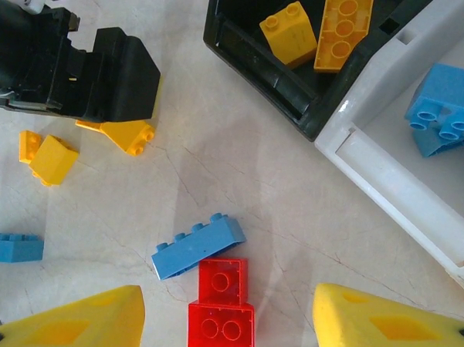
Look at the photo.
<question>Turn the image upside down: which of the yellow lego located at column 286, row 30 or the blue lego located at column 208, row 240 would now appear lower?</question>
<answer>The yellow lego.</answer>
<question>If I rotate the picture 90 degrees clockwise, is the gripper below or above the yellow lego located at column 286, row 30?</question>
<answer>Above.</answer>
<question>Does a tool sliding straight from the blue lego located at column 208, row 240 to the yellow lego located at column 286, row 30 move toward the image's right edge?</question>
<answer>Yes.</answer>
